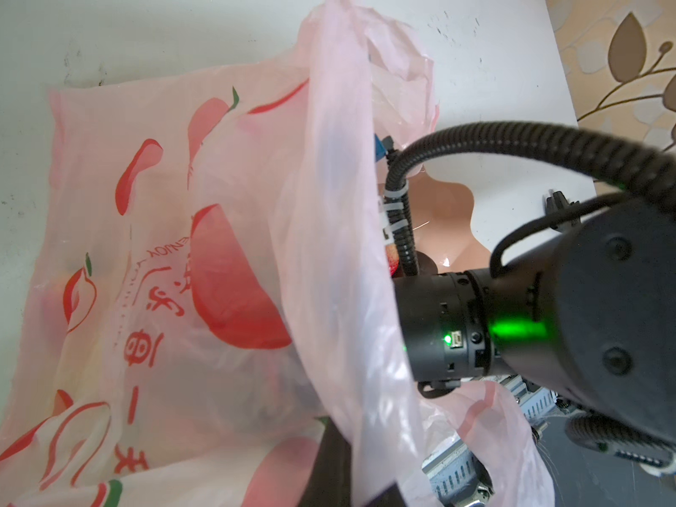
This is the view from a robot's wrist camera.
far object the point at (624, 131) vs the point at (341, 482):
point at (624, 131)
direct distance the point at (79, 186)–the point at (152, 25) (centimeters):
17.6
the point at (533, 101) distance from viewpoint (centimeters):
52.3
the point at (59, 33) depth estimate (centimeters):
28.3
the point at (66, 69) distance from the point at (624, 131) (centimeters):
89.2
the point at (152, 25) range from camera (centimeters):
31.0
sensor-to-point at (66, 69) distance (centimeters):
28.1
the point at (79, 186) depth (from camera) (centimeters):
27.1
